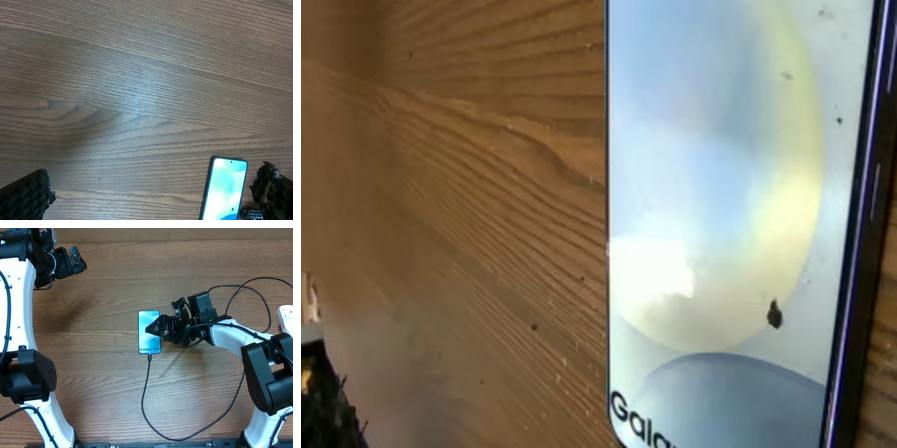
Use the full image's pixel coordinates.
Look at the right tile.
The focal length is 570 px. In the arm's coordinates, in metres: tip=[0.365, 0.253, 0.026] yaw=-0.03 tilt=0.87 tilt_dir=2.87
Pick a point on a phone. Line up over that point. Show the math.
Phone: at (728, 193)
Where the gripper would land: (765, 357)
Offset right in the image ≈ -0.012 m
Offset up in the image ≈ 0.032 m
Image right, in the arm's axes = (cos(yaw), sin(yaw)) = (cos(-0.03), sin(-0.03)) = (1.000, -0.030)
Image up, in the arm's axes = (-sin(yaw), cos(yaw)) = (0.030, 1.000)
Move = offset right · image right + offset up · image up = -0.012 · (1.000, -0.030) + 0.032 · (0.030, 1.000) = (-0.011, 0.032) m
New position = tip + move = (0.365, 0.253) + (-0.011, 0.032) = (0.354, 0.285) m
Length of the move = √((-0.011)² + 0.032²) = 0.034 m
Lined up before moving (within 0.02 m)? 0.034 ≥ 0.02, so no
